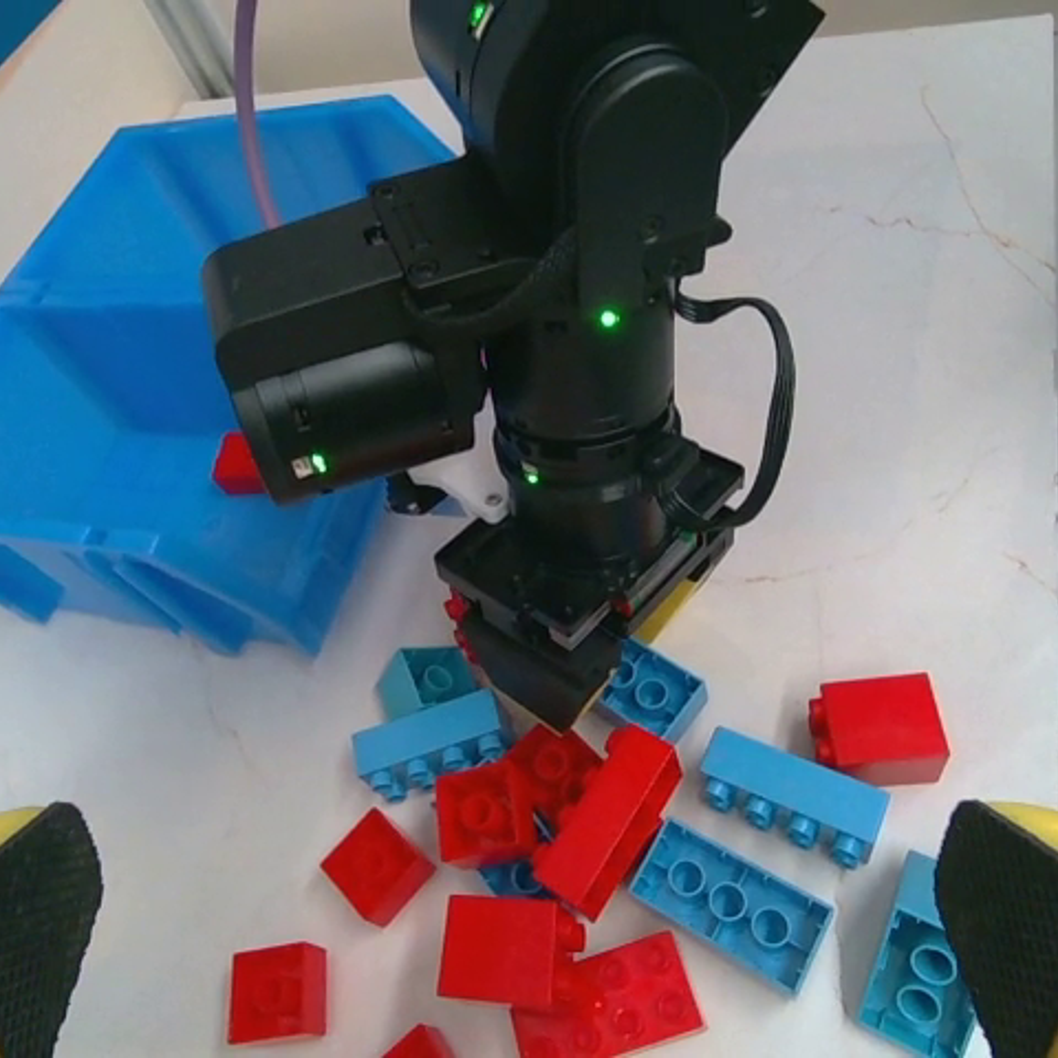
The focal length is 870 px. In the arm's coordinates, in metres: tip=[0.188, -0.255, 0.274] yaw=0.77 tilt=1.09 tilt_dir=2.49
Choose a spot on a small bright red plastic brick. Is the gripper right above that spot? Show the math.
Small bright red plastic brick: at (646, 1003)
Going straight down, the gripper lands at: (723, 1051)
Error right in the image ≈ -0.022 m
Error up in the image ≈ 0.013 m
Image right, in the arm's axes = (cos(yaw), sin(yaw)) = (cos(0.77), sin(0.77)) = (0.718, 0.696)
Image up, in the arm's axes = (-sin(yaw), cos(yaw)) = (-0.696, 0.718)
Move = error right × image right + error up × image up = -0.022 × (0.718, 0.696) + 0.013 × (-0.696, 0.718) = (-0.025, -0.006) m
Goal = tip + move = (0.188, -0.255) + (-0.025, -0.006) = (0.163, -0.261) m
Length of the move = √((-0.025)² + (-0.006)²) = 0.026 m
Lined up (within 0.02 m)? 0.026 ≥ 0.02, so no
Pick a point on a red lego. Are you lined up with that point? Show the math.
Red lego: at (878, 728)
Going straight down, the gripper lands at: (723, 1051)
Error right in the image ≈ 0.072 m
Error up in the image ≈ 0.096 m
Image right, in the arm's axes = (cos(yaw), sin(yaw)) = (cos(0.77), sin(0.77)) = (0.718, 0.696)
Image up, in the arm's axes = (-sin(yaw), cos(yaw)) = (-0.696, 0.718)
Move = error right × image right + error up × image up = 0.072 × (0.718, 0.696) + 0.096 × (-0.696, 0.718) = (-0.015, 0.119) m
Goal = tip + move = (0.188, -0.255) + (-0.015, 0.119) = (0.173, -0.136) m
Length of the move = √((-0.015)² + 0.119²) = 0.120 m
Lined up (within 0.02 m)? 0.120 ≥ 0.02, so no
